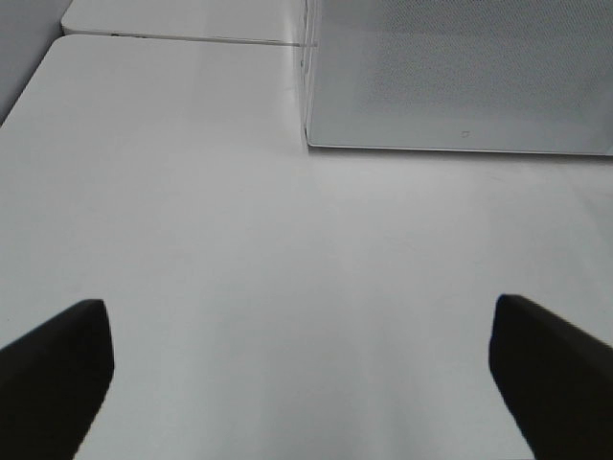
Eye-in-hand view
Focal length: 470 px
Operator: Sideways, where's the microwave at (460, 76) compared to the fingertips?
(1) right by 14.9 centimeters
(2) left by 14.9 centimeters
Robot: 1
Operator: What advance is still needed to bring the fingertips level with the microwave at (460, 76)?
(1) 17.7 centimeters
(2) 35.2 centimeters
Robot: 2
